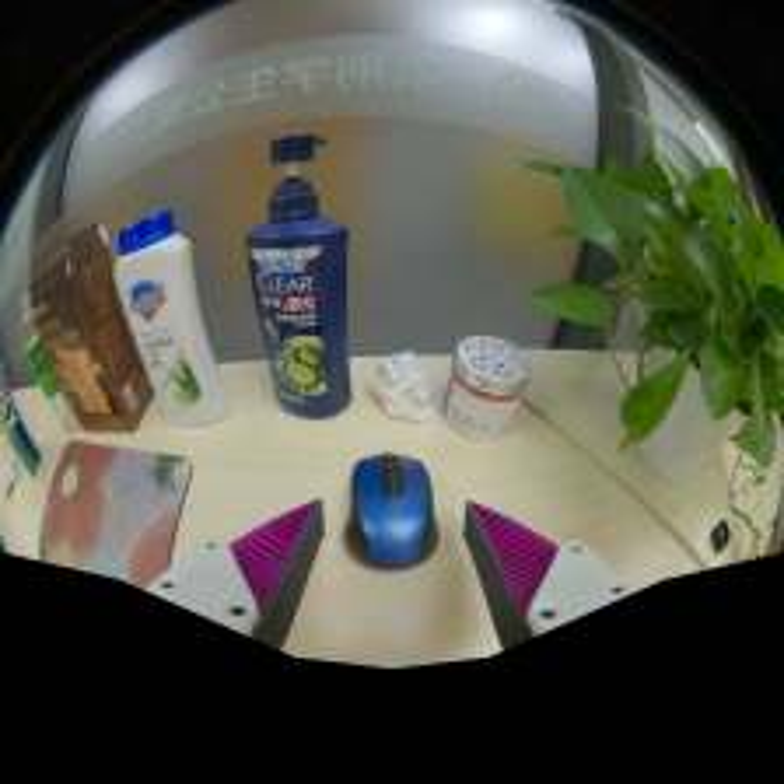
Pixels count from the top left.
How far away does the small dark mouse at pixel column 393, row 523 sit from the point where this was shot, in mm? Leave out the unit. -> 170
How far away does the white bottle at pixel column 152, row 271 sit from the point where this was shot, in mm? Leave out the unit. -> 157
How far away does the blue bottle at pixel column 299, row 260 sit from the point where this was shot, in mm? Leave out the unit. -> 180
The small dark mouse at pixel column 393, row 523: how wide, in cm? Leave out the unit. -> 4.9
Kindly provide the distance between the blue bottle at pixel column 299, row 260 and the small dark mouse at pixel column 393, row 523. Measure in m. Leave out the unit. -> 0.174
